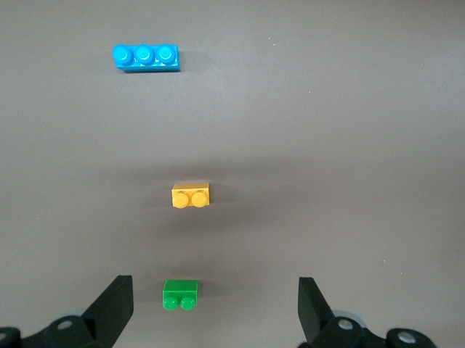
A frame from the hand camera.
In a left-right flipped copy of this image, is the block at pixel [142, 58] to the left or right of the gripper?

right

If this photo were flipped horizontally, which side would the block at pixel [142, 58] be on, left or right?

right

